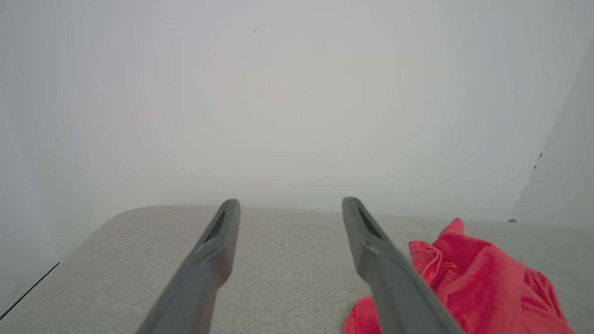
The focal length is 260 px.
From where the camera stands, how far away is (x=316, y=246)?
40.4cm

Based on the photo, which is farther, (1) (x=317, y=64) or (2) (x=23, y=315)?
(1) (x=317, y=64)

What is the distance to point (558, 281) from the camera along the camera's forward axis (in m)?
0.349

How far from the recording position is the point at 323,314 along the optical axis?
11.51 inches

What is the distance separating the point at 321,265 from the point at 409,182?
430 mm

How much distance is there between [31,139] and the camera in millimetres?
558

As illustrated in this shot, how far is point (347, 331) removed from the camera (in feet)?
0.871

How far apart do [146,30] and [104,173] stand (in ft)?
1.144

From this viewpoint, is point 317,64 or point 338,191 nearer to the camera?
point 317,64

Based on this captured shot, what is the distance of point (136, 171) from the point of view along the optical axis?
0.606 m

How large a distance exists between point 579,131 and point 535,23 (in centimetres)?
34.9

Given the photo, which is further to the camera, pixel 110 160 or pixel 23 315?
pixel 110 160

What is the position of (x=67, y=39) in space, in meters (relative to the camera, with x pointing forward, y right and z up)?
(0.488, -0.463, 0.259)

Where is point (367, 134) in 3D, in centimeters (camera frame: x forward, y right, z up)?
(62.7, 17.0, 7.9)

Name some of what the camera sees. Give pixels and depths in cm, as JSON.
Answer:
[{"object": "garment", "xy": [482, 294], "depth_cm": 22.4}]

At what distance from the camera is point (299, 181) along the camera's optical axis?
655mm

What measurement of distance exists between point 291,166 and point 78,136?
1.628 feet

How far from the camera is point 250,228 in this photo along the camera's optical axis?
1.451 feet
